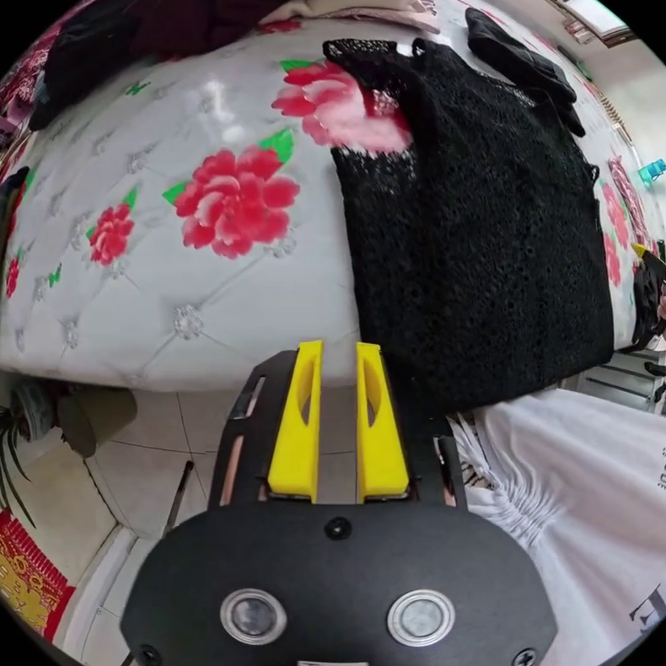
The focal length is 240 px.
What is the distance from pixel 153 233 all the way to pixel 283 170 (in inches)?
7.93

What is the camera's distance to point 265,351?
0.29 metres

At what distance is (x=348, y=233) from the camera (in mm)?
284

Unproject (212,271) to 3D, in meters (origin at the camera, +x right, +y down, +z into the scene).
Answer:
(-0.151, -0.078, 0.273)

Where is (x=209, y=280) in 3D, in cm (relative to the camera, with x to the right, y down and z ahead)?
(-15.5, -6.7, 27.2)

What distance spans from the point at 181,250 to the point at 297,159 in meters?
0.20

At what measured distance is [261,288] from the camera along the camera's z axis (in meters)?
0.28

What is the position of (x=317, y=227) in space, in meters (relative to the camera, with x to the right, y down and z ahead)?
(-0.021, -0.135, 0.287)

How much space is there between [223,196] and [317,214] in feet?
0.43

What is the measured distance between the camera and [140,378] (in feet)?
0.91

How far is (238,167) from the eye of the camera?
0.27 metres

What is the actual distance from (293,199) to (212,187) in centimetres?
11.9

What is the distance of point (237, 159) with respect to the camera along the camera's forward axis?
269 mm

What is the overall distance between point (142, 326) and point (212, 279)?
12.2 centimetres

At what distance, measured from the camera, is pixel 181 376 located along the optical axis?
11.18 inches

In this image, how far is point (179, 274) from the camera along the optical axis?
267 millimetres

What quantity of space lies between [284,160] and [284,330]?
0.773ft

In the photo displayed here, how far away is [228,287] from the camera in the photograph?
0.28 meters
